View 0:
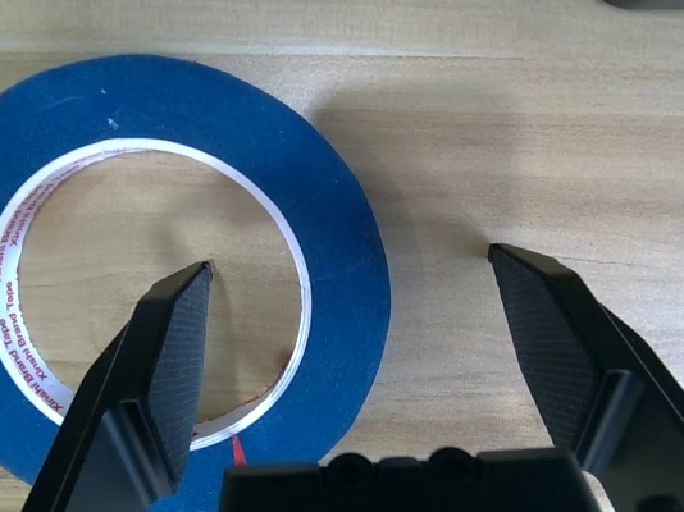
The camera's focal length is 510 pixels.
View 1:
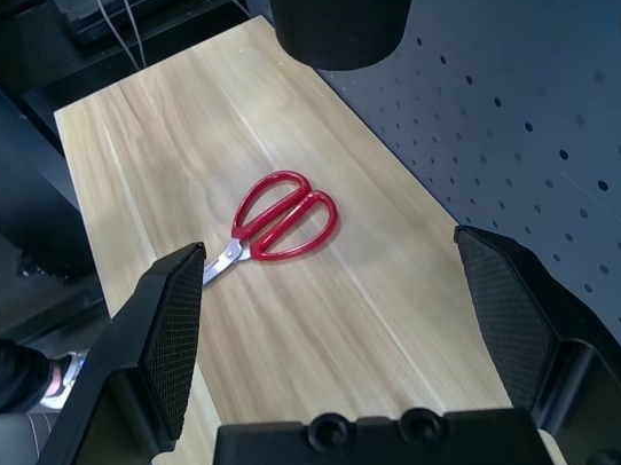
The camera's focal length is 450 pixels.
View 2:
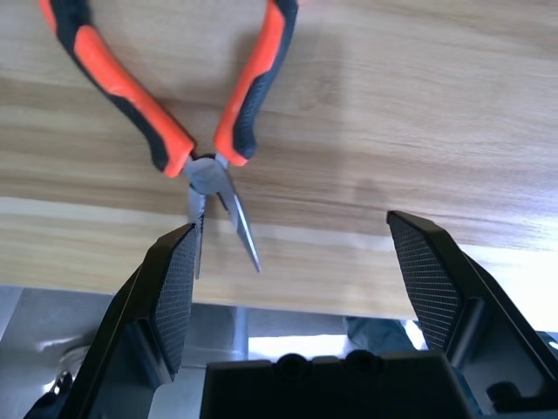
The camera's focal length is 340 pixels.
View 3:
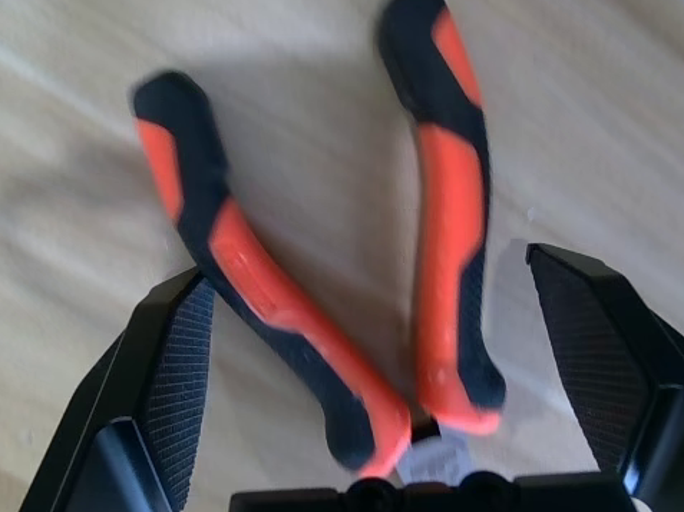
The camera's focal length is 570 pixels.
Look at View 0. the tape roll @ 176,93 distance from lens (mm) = 128
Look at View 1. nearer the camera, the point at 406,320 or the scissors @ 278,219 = point at 406,320
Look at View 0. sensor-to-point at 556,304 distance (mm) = 99
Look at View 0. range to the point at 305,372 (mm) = 143
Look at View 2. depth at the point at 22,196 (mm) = 179
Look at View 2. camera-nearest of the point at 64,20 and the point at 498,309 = point at 498,309
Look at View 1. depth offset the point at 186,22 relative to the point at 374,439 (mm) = 805
